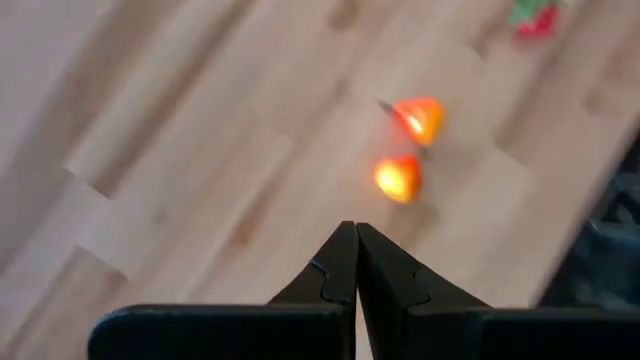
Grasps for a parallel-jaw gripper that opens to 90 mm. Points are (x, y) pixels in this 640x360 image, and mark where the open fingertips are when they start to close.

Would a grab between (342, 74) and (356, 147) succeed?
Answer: No

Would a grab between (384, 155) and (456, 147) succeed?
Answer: No

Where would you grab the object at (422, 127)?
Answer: [[408, 90], [428, 161]]

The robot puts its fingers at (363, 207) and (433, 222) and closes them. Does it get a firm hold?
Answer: No

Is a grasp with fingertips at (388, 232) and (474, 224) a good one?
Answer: No

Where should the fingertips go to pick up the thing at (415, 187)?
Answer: [[387, 148], [404, 213]]

